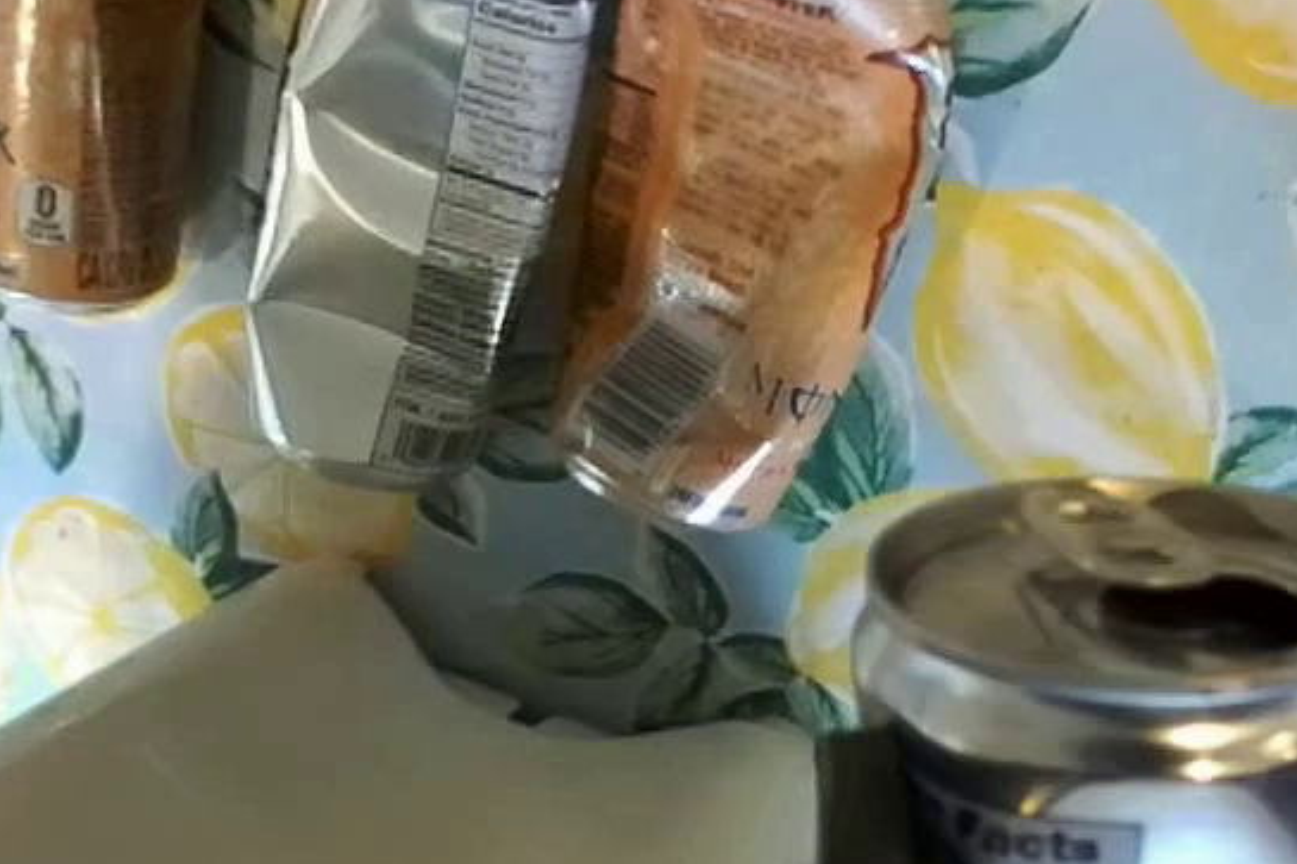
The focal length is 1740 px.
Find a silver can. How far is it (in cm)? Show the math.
Location: (434, 77)
Opposite edges: (280, 107), (563, 175)
Apparent size = √((563 - 280)² + (175 - 107)²) = 291 px
True size ≈ 6.4 cm
Depth = focal length · true size / apparent size = 1740 · 6.4 / 291 = 38.3 cm
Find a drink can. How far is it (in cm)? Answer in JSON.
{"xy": [784, 17], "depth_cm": 36.5}
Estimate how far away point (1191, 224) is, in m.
0.401
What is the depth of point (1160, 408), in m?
0.422
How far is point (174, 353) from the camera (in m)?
0.492
